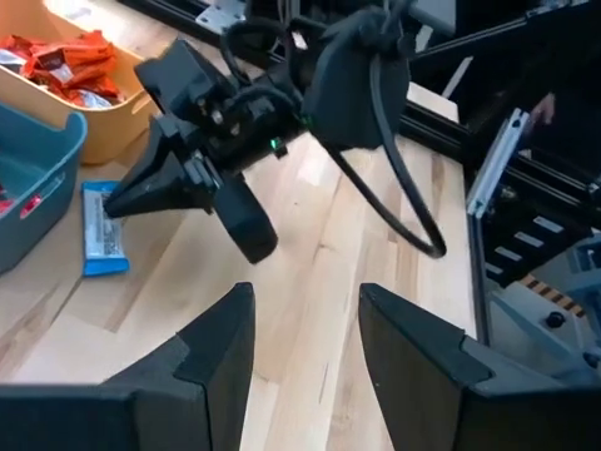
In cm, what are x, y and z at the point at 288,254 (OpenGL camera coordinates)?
(-1.2, -2.9, -40.0)

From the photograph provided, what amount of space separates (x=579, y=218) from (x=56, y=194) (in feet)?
2.326

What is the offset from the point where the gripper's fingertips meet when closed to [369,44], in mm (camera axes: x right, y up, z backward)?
(37, 122, -122)

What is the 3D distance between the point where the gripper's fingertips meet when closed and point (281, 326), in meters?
0.249

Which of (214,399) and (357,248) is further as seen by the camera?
(357,248)

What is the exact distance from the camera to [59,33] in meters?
0.417

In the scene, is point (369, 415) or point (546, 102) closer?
point (369, 415)

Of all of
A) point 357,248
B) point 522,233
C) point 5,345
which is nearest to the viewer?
point 5,345

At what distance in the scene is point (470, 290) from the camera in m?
0.468

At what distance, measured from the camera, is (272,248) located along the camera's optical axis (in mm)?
286

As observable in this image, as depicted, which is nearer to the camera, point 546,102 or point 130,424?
point 130,424

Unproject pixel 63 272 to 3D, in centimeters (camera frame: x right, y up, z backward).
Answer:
(-18.5, -3.7, -30.3)

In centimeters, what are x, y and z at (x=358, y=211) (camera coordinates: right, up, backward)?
(6.7, 1.7, -47.9)

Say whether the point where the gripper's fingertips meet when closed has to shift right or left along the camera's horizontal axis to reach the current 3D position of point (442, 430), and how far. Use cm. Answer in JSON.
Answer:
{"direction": "right", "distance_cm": 2.1}

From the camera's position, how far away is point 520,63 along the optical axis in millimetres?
545

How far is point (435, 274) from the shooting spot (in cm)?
46.1

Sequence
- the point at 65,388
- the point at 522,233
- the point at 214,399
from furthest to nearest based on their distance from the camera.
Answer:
the point at 522,233 → the point at 214,399 → the point at 65,388

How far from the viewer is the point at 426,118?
0.647m

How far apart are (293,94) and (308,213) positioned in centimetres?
18.2

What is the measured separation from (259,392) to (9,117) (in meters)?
0.303

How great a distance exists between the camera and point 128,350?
287mm

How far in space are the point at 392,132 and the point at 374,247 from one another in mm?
223

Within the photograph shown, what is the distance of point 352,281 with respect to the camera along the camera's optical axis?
0.410 m

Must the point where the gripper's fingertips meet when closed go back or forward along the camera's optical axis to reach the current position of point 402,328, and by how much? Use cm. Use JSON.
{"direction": "back", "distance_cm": 3.0}

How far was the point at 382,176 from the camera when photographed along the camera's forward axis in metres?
0.539

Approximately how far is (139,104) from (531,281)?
204.1 centimetres

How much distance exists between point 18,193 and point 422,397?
0.361 m
